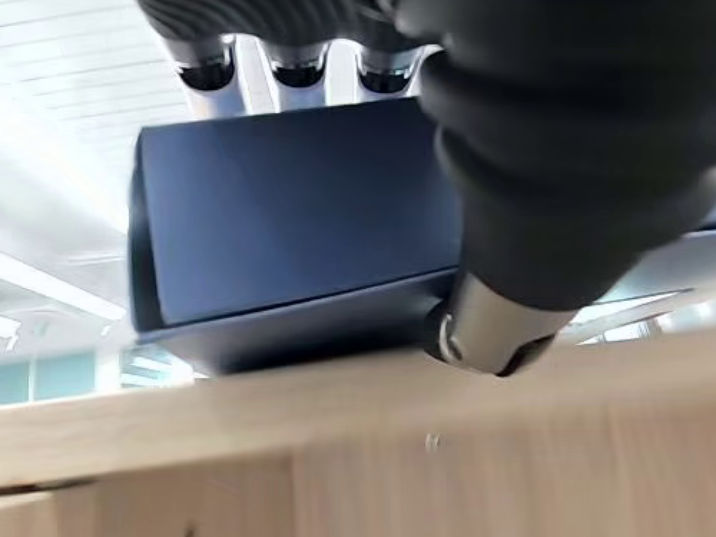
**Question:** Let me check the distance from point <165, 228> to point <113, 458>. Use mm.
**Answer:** 64 mm

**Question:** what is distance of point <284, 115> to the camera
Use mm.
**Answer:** 106 mm

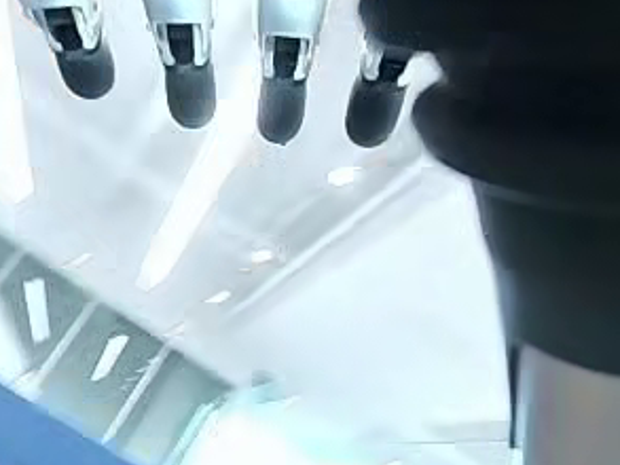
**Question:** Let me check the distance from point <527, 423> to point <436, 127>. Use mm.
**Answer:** 38 mm

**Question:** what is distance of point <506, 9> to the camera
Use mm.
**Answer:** 57 mm

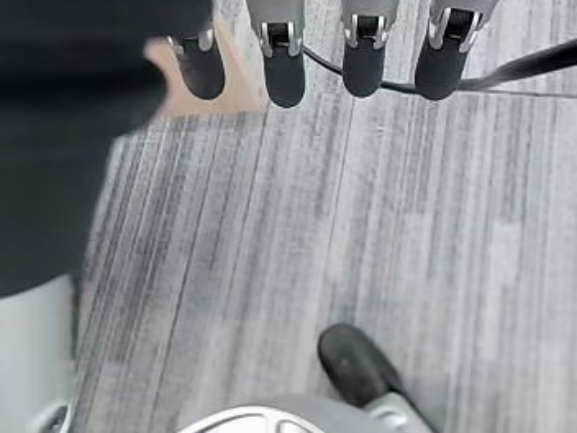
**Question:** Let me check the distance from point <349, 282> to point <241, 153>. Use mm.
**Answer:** 234 mm

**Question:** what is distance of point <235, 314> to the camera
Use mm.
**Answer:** 668 mm

